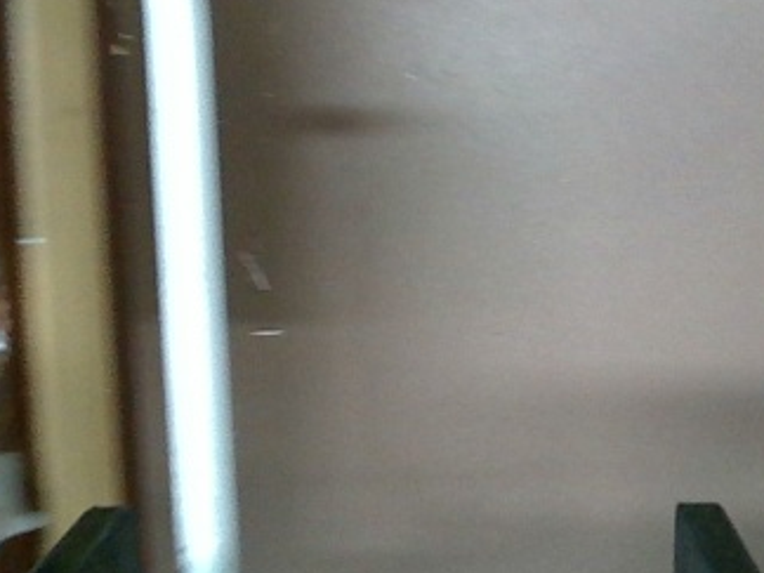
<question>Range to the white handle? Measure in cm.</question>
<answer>Roughly 19.9 centimeters.</answer>
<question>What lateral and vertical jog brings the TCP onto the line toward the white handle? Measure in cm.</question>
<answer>Jog 5.2 centimeters left and 9.6 centimeters up.</answer>
